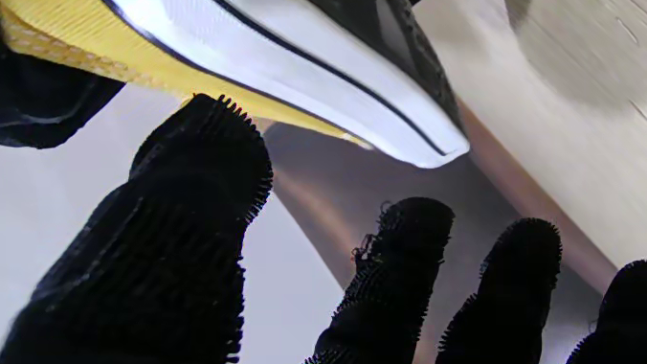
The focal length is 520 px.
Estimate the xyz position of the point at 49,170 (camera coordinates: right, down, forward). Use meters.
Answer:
(-0.310, -0.016, 0.672)

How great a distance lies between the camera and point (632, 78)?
20.4 cm

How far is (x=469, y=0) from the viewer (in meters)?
0.321

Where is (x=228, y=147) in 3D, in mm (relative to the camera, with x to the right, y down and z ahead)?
(-14, -6, 84)

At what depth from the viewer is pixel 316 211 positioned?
1.834 ft

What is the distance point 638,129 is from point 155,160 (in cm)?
23.2

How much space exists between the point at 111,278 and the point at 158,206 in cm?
1.1

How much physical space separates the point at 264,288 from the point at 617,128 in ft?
1.272

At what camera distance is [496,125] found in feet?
1.571

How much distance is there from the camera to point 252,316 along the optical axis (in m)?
0.546

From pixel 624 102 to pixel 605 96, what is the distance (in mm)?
15

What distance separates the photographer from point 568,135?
32.2cm

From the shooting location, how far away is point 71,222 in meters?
0.644

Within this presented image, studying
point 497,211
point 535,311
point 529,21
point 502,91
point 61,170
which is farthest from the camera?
point 61,170

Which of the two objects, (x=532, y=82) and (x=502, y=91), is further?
(x=502, y=91)

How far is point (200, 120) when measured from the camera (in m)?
0.087

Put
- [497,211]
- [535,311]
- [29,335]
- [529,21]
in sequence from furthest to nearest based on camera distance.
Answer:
[497,211], [529,21], [535,311], [29,335]

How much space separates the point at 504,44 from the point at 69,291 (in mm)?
305

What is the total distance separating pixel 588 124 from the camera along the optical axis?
0.280 meters

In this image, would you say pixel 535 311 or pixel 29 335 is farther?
pixel 535 311

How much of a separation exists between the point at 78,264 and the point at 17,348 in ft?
0.033

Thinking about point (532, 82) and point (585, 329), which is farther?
point (585, 329)

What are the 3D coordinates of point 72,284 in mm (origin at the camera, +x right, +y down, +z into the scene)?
(-28, 12, 68)
